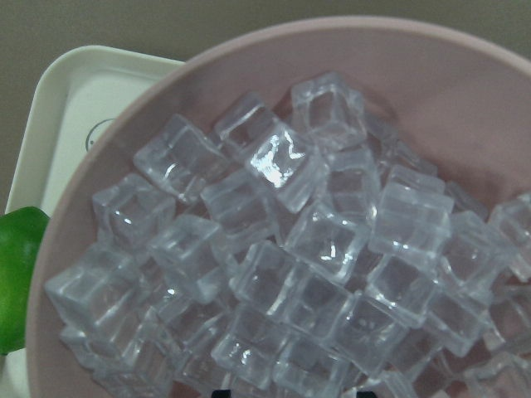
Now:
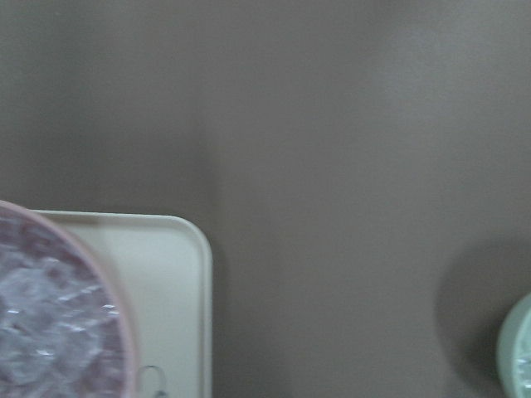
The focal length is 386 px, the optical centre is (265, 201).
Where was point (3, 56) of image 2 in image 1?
out of view
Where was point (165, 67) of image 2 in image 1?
out of view
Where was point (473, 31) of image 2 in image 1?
out of view
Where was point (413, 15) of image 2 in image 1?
out of view
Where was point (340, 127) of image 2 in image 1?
out of view
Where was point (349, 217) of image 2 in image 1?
out of view
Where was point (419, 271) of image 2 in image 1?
out of view
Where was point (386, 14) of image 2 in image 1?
out of view
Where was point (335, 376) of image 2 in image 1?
out of view
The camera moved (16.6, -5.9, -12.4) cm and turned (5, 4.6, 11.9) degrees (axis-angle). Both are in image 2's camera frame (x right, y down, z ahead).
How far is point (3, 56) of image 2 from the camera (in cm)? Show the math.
Same point in image 1: out of view, so can't triangulate
Estimated depth ≈ 36.2 cm
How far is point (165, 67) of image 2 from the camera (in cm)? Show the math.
Same point in image 1: out of view, so can't triangulate
Estimated depth ≈ 35.6 cm
